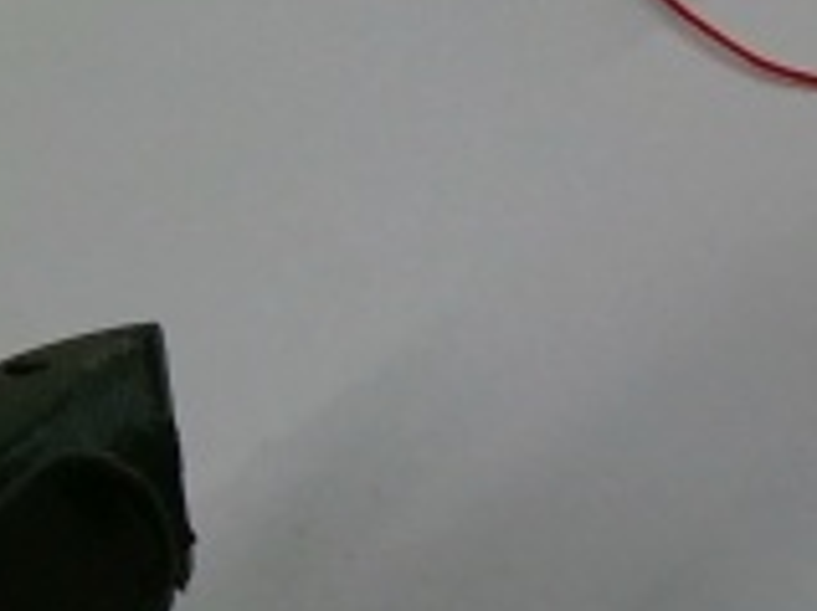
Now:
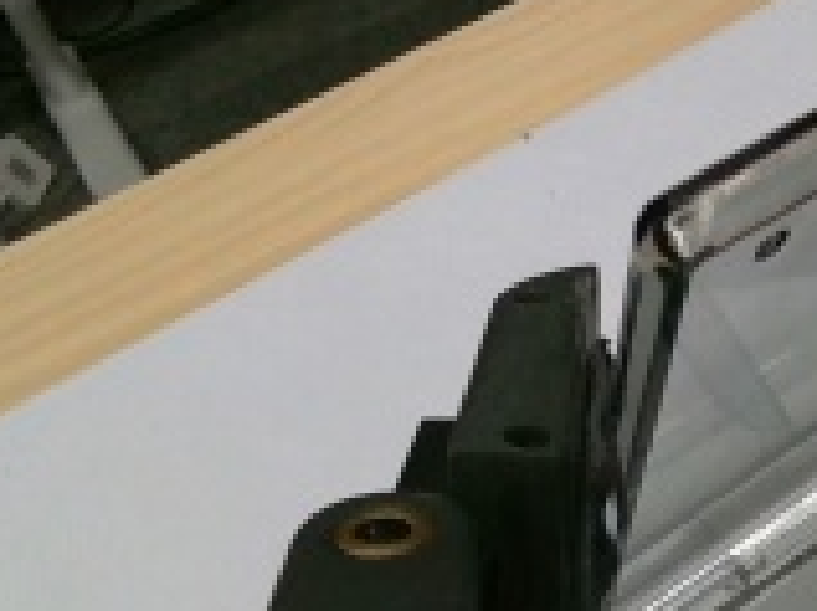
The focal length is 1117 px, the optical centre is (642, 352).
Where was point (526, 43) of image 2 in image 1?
out of view
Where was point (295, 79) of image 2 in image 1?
out of view
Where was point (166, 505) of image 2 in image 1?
out of view
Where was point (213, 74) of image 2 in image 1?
out of view
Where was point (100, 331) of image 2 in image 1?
out of view
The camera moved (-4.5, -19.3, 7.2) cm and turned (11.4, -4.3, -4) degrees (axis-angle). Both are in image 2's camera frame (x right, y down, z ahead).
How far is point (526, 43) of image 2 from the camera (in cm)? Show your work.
In image 1: out of view, so can't triangulate
Depth ≈ 41.4 cm
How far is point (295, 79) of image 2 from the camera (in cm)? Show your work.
In image 1: out of view, so can't triangulate
Depth ≈ 153.7 cm
